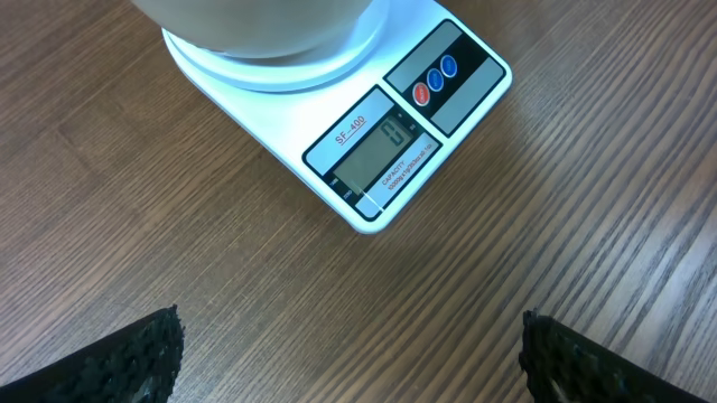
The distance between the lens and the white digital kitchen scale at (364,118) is 21.7 centimeters.
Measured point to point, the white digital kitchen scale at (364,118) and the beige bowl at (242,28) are 8.3 centimeters apart.
